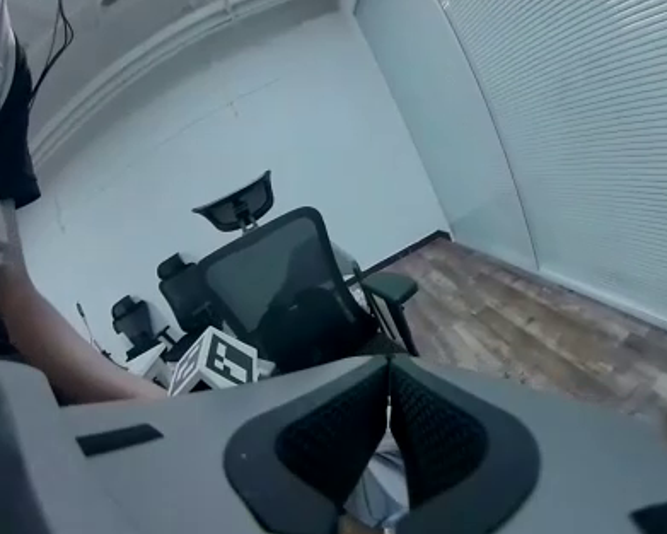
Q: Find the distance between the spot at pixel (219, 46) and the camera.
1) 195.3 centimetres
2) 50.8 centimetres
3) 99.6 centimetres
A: 1)
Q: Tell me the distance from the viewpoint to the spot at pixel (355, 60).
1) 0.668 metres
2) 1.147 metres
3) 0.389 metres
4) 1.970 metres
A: 4)
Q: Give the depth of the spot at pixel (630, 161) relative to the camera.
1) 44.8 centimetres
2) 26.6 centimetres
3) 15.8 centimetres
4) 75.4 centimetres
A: 1)
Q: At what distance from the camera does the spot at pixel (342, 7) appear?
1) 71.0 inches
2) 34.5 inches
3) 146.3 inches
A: 1)
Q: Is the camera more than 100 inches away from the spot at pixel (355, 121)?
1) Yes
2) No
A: 2)
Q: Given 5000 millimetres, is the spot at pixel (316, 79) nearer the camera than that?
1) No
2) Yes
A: 2)
